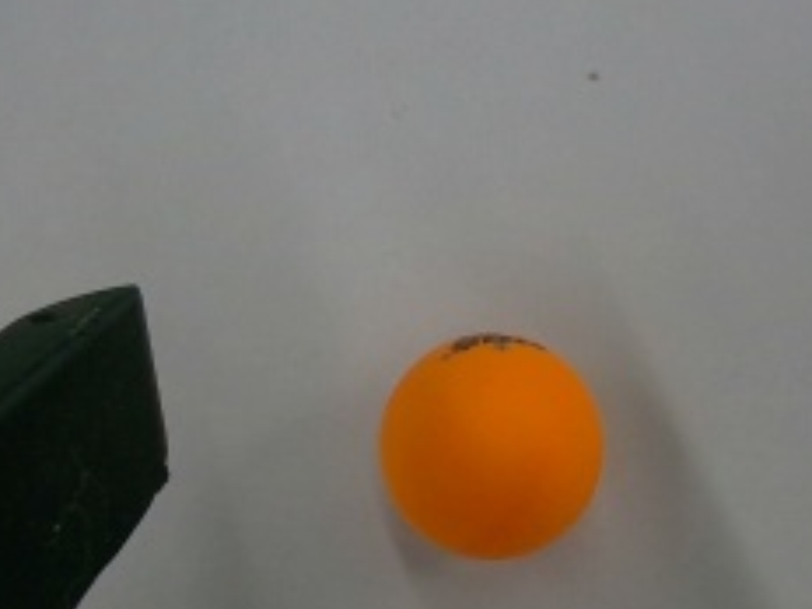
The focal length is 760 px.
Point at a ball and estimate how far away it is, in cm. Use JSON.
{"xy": [491, 425], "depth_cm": 12.3}
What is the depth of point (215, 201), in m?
0.172
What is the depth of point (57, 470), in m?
0.070
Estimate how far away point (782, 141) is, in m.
0.173
